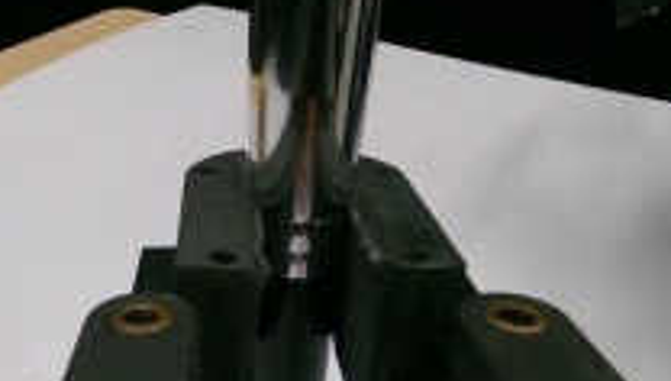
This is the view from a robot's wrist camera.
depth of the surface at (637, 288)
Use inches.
Maybe 13.6 inches.

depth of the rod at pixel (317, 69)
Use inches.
Maybe 3.3 inches.

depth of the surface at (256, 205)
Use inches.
Maybe 3.7 inches.

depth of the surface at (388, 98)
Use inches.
Maybe 19.8 inches.

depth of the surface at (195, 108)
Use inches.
Maybe 18.1 inches.

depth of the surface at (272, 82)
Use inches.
Maybe 3.3 inches.

